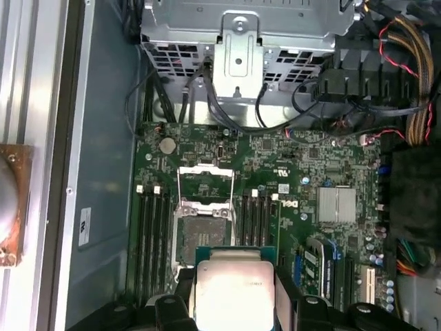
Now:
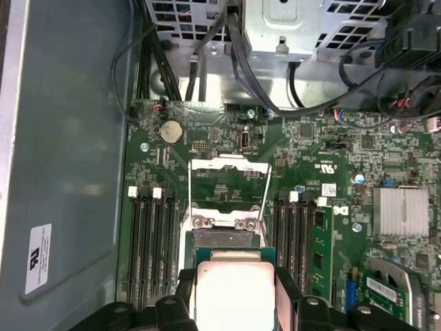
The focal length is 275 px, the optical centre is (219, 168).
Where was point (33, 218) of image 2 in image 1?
[82, 203]
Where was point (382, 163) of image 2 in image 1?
[324, 168]
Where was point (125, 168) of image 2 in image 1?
[134, 172]
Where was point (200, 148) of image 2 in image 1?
[188, 157]
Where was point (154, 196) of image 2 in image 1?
[155, 192]
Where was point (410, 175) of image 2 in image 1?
[345, 178]
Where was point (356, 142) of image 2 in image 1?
[305, 153]
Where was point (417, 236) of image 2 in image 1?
[349, 223]
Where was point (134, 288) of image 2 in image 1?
[140, 258]
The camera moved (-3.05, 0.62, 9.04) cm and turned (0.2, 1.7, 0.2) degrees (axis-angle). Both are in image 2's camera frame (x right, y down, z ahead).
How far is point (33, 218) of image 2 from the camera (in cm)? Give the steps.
In image 1: (82, 203)
Lens distortion: small
With the camera's turn undone = (82, 203) rotated by (-0.2, -1.7, -0.2) degrees = (72, 205)
Shift in x = 72 - 33 = 39 px
Pixels from centre = 72 - 219 = -147 px
Depth = (focal length · move right - pixels from centre · move ahead) / shift = (275 · (-3.05) - (-147) · 9.04) / 39 = (-838.75 - (-1328.88)) / 39 = 490.13 / 39 = 12.6 cm
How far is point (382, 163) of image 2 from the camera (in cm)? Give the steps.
In image 1: (324, 168)
Lens distortion: small
With the camera's turn undone = (324, 168) rotated by (-0.2, -1.7, -0.2) degrees = (315, 169)
Shift in x = 315 - 382 = -67 px
Pixels from centre = 315 - 219 = 96 px
Depth = (focal length · move right - pixels from centre · move ahead) / shift = (275 · (-3.05) - 96 · 9.04) / (-67) = (-838.75 - 867.84) / (-67) = -1706.59 / (-67) = 25.5 cm
